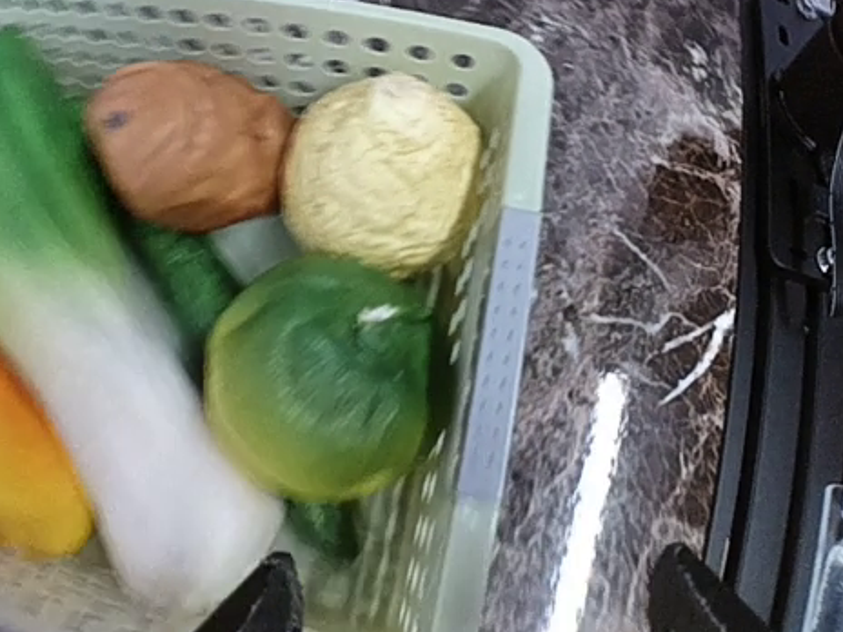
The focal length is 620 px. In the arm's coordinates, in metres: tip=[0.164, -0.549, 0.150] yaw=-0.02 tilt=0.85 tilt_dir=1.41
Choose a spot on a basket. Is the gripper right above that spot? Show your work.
Basket: pixel (433, 602)
Spot straight below the gripper: (449, 561)
Offset right in the image: about -0.004 m
Offset up in the image: about -0.011 m
Image right, in the arm's axes = (cos(yaw), sin(yaw)) = (cos(-0.02), sin(-0.02)) = (1.000, -0.020)
Image up, in the arm's axes = (-sin(yaw), cos(yaw)) = (0.020, 1.000)
Move = offset right * image right + offset up * image up = -0.004 * (1.000, -0.020) + (-0.011) * (0.020, 1.000) = (-0.004, -0.011) m
Target = tip + move = (0.164, -0.549) + (-0.004, -0.011) = (0.160, -0.560) m
Length of the move = sqrt((-0.004)^2 + (-0.011)^2) = 0.012 m
Lined up (within 0.02 m)? 0.012 < 0.02, so yes
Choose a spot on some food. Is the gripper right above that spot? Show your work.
Food: pixel (384, 153)
Spot straight below the gripper: (449, 561)
Offset right in the image: about -0.018 m
Offset up in the image: about 0.112 m
Image right, in the arm's axes = (cos(yaw), sin(yaw)) = (cos(-0.02), sin(-0.02)) = (1.000, -0.020)
Image up, in the arm's axes = (-sin(yaw), cos(yaw)) = (0.020, 1.000)
Move = offset right * image right + offset up * image up = -0.018 * (1.000, -0.020) + 0.112 * (0.020, 1.000) = (-0.016, 0.112) m
Target = tip + move = (0.164, -0.549) + (-0.016, 0.112) = (0.148, -0.437) m
Length of the move = sqrt((-0.016)^2 + 0.112^2) = 0.113 m
Lined up (within 0.02 m)? 0.113 >= 0.02, so no
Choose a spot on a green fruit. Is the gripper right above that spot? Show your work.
Green fruit: pixel (320, 349)
Spot straight below the gripper: (449, 561)
Offset right in the image: about -0.033 m
Offset up in the image: about 0.052 m
Image right, in the arm's axes = (cos(yaw), sin(yaw)) = (cos(-0.02), sin(-0.02)) = (1.000, -0.020)
Image up, in the arm's axes = (-sin(yaw), cos(yaw)) = (0.020, 1.000)
Move = offset right * image right + offset up * image up = -0.033 * (1.000, -0.020) + 0.052 * (0.020, 1.000) = (-0.032, 0.053) m
Target = tip + move = (0.164, -0.549) + (-0.032, 0.053) = (0.132, -0.496) m
Length of the move = sqrt((-0.032)^2 + 0.053^2) = 0.062 m
Lined up (within 0.02 m)? 0.062 >= 0.02, so no
